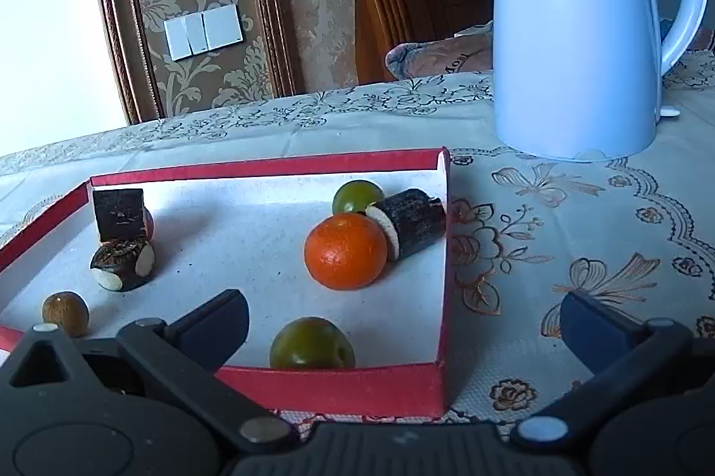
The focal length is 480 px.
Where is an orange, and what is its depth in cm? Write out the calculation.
Position in the image: (346, 251)
Opposite edges: (304, 251), (387, 251)
Size in the image = 387 - 304 = 83 px
Physical size ≈ 4.3 cm
Depth = focal length · physical size / size in the image = 480 · 4.3 / 83 = 24.9 cm
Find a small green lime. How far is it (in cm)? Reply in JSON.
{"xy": [307, 342], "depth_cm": 17.0}
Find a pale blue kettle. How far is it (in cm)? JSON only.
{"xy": [582, 58], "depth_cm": 33.4}
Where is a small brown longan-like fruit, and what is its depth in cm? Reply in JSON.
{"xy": [67, 310], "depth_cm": 20.7}
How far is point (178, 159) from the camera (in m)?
0.461
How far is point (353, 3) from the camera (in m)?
1.264
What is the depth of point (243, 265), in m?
0.275
